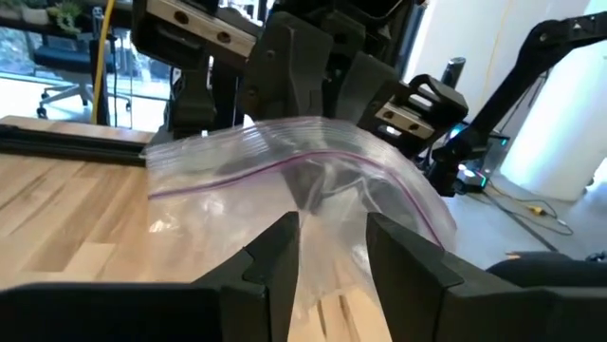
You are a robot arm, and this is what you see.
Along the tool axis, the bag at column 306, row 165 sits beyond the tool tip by 19 mm.
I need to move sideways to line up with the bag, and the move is 10 mm left.
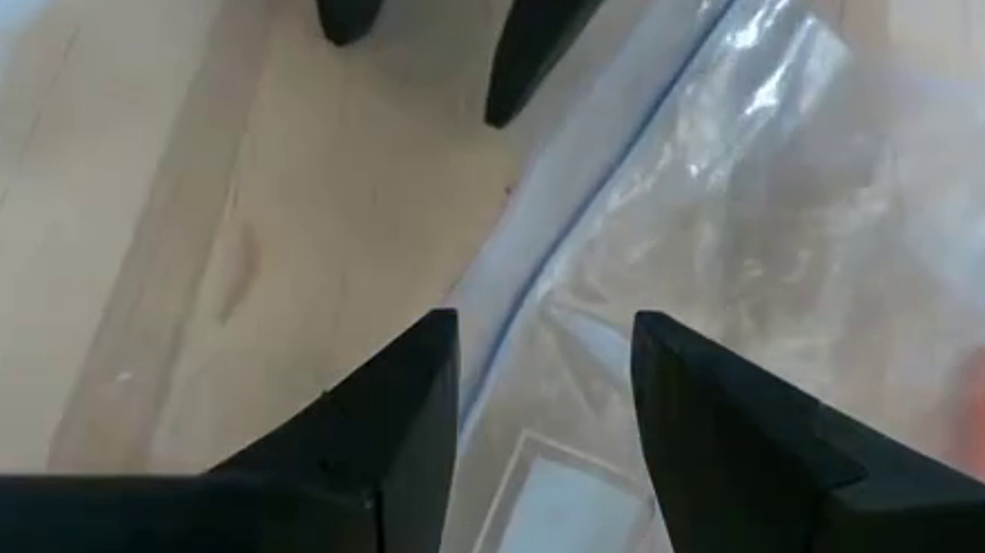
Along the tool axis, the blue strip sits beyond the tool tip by 70 mm.
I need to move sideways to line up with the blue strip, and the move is 42 mm right.
